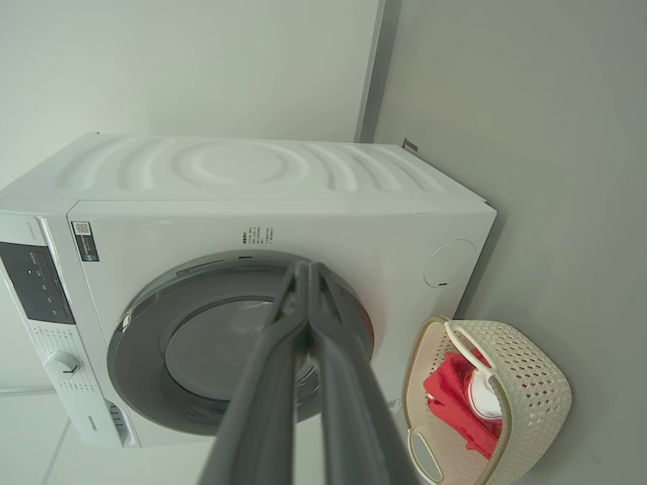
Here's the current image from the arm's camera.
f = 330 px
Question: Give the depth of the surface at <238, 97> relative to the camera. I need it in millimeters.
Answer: Roughly 942 mm.

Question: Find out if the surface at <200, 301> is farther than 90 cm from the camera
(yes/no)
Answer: No

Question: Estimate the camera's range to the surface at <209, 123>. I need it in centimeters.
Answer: It's 94.4 cm away.

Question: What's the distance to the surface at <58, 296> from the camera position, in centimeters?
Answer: The camera is 40.6 cm from the surface at <58, 296>.

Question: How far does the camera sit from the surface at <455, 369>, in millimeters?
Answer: 575 mm or so.

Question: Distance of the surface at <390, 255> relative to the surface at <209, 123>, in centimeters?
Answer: Just about 69.7 cm.

